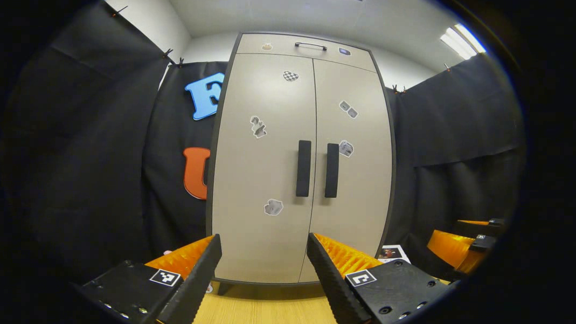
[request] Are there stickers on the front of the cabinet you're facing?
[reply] Yes, there are several.
[request] How much distance separates the camera from the small handle at pixel (310, 46) (millimeters)? Digits only.
[reply] 434
[request] What's the camera's distance to the surface at (316, 40) (millimeters)? Digits only.
[reply] 441
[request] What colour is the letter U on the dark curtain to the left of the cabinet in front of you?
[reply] Orange-red.
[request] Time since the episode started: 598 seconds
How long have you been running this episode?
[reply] I have been running this episode for 598 seconds.
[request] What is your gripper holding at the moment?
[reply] Nothing, it's empty.
